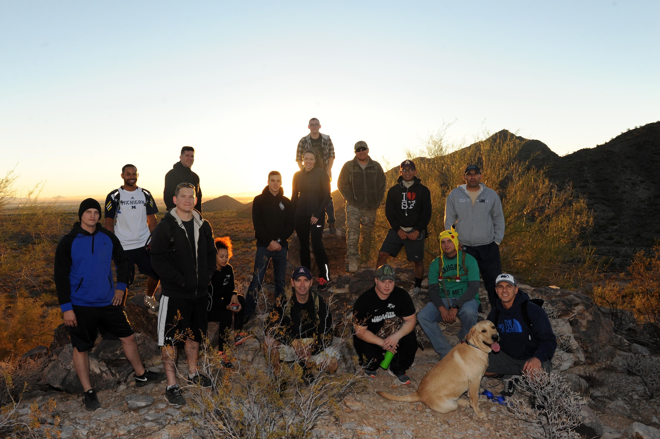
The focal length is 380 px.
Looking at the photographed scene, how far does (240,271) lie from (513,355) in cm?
1095

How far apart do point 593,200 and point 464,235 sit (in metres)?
33.8

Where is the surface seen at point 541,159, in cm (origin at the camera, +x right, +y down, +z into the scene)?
(2184, -619, 3869)

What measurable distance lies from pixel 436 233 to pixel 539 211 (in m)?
4.33

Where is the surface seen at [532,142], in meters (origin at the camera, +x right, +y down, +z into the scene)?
(23.50, -8.91, 43.47)

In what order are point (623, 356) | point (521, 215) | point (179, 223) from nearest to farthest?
point (179, 223), point (623, 356), point (521, 215)

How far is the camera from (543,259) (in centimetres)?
939

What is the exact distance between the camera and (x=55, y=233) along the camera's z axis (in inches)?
460

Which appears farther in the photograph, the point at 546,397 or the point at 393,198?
the point at 393,198

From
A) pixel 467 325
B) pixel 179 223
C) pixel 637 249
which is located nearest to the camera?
pixel 179 223

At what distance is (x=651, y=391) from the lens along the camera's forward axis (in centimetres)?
495

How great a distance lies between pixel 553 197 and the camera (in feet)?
34.5

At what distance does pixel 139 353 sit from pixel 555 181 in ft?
118

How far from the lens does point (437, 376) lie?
12.4 ft

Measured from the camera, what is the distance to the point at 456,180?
31.1 feet

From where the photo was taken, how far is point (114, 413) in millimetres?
3887

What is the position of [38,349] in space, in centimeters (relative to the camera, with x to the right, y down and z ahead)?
(-562, 250, 724)

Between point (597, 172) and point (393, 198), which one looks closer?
point (393, 198)

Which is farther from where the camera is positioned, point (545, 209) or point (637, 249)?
point (637, 249)

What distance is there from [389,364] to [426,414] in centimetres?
81

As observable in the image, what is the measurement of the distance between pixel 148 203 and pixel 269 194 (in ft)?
5.67

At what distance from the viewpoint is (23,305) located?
8.52 metres

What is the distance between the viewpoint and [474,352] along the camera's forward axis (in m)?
3.80
